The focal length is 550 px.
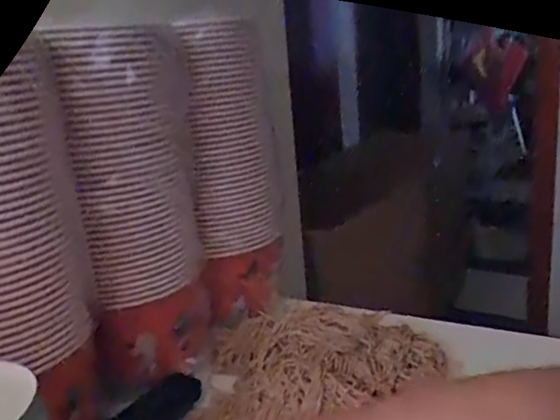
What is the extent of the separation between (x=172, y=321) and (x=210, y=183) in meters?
0.188

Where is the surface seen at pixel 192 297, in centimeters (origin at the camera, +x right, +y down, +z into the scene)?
(-10.4, 10.4, 64.8)

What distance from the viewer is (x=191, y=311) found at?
65.8cm

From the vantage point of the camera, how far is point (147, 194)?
58.8cm

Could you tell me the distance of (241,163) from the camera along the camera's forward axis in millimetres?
735

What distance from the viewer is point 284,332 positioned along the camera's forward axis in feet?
2.054

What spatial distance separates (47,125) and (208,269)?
0.951 ft

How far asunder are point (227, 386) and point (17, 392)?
0.329 m

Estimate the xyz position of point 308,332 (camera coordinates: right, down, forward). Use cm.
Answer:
(3.2, 13.8, 61.5)

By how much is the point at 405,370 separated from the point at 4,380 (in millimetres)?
413

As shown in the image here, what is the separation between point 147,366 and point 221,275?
0.155 metres

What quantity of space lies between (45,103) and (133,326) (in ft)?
0.877

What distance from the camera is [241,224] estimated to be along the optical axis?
76.1 centimetres

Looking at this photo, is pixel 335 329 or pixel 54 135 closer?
pixel 54 135

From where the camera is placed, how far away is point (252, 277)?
30.62 inches

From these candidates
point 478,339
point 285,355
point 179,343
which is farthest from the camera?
point 478,339

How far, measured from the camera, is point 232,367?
67.3 centimetres

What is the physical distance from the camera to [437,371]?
0.625 m

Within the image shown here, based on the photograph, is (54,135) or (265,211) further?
(265,211)

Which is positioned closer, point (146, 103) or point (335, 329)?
point (146, 103)

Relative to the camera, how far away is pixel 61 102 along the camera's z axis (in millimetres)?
518

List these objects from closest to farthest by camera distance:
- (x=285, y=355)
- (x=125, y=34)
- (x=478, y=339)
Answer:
(x=125, y=34) → (x=285, y=355) → (x=478, y=339)

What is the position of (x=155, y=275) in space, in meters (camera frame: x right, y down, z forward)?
(-0.141, 0.075, 0.622)
